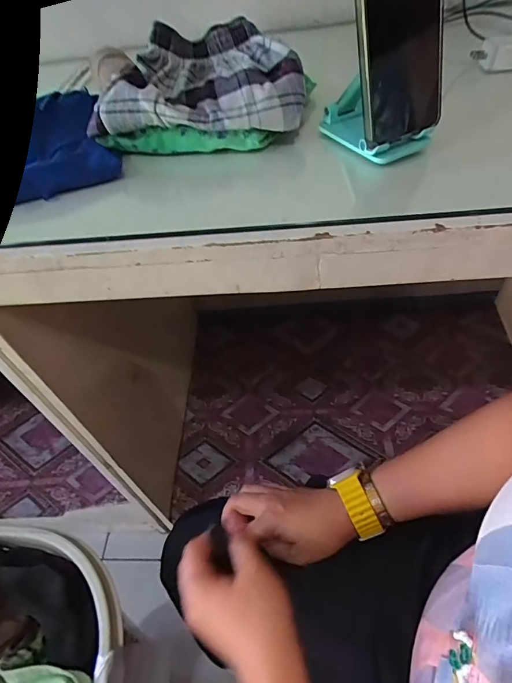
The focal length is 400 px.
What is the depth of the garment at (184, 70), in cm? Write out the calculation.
Opposite edges: (98, 96), (307, 91)
Physical size ≈ 22.6 cm
Size in pixels = √((307 − 98)² + (96 − 91)²) = 209 px
Depth = focal length × physical size / size in pixels = 400 × 22.6 / 209 = 43.3 cm
